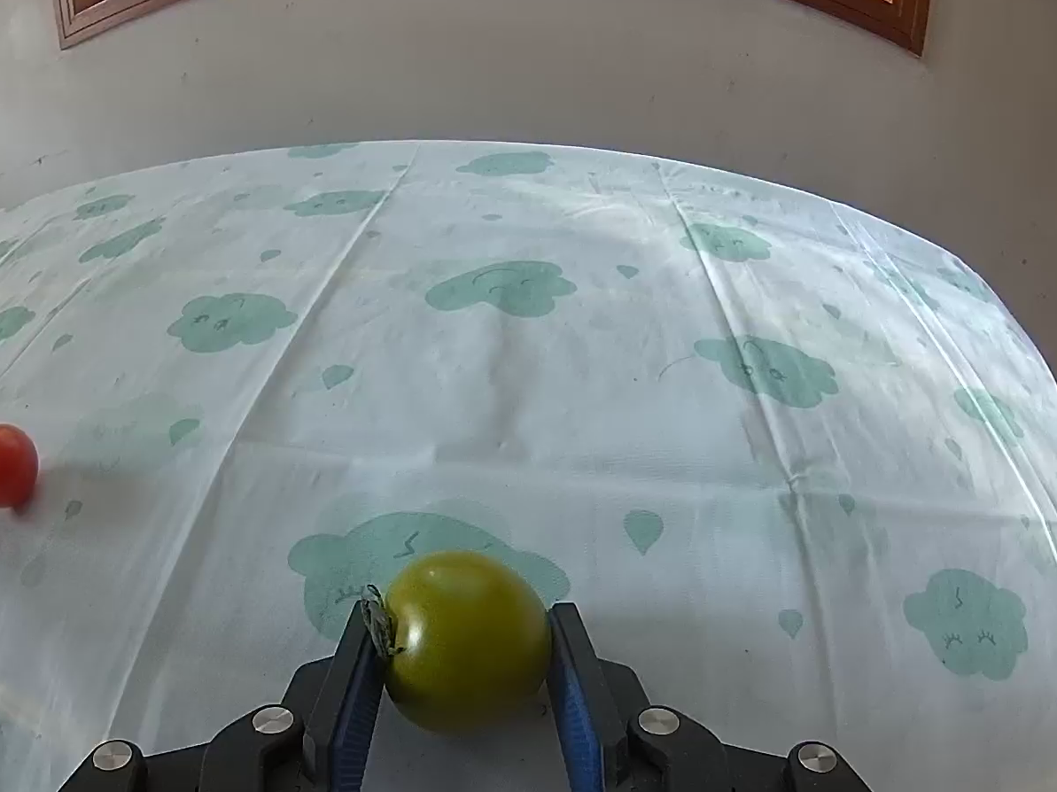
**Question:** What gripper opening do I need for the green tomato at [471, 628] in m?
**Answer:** Approx. 0.030 m

